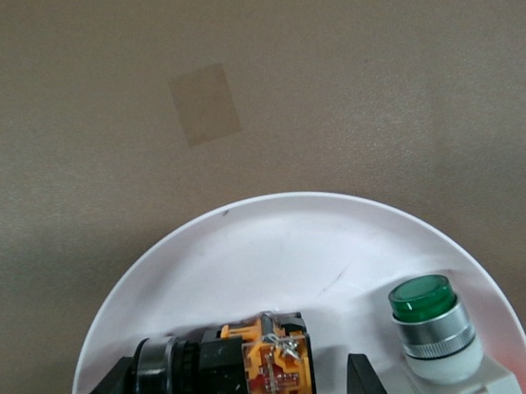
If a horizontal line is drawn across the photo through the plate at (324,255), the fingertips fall below it.
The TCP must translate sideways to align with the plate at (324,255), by 3.3 centimeters right.
